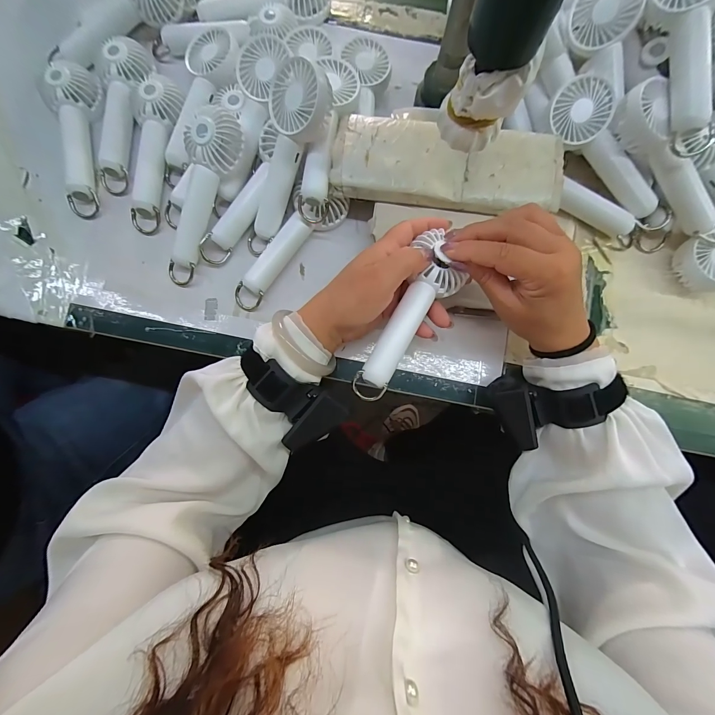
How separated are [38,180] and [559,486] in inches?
24.12

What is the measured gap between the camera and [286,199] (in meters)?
0.330

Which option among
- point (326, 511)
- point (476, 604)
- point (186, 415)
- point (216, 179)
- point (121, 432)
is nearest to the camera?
point (476, 604)

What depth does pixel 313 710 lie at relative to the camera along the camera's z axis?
159 mm

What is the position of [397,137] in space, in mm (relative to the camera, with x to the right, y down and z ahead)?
(37, -207, 311)

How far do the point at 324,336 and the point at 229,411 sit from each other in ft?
0.327

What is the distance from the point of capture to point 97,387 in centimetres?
53.0

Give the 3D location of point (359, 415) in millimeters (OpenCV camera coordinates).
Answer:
(4, 166, 941)

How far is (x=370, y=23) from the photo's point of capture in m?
0.388

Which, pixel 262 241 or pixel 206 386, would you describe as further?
pixel 262 241

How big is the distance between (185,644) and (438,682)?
0.140m

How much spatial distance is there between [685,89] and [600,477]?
1.104 feet

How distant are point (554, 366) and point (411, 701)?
24.3 centimetres

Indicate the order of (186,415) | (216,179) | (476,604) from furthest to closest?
(216,179), (186,415), (476,604)

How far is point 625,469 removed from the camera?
0.815 ft

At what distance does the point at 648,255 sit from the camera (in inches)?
13.84

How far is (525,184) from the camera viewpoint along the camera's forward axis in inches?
12.04

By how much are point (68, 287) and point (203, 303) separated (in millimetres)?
144

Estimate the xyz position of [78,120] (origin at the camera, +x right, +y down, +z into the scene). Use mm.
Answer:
(-298, -252, 350)

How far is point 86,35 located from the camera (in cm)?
36.4

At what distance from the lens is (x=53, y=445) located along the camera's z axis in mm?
467

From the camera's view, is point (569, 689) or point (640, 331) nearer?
point (569, 689)

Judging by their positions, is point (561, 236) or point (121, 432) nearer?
point (561, 236)
